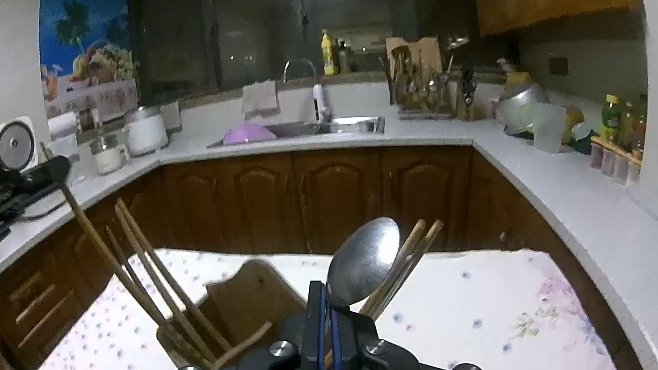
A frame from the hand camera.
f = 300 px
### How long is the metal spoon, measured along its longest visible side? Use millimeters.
37

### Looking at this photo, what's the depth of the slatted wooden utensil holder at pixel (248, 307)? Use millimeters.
213

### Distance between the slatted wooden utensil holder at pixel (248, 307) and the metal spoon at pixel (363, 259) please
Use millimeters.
141

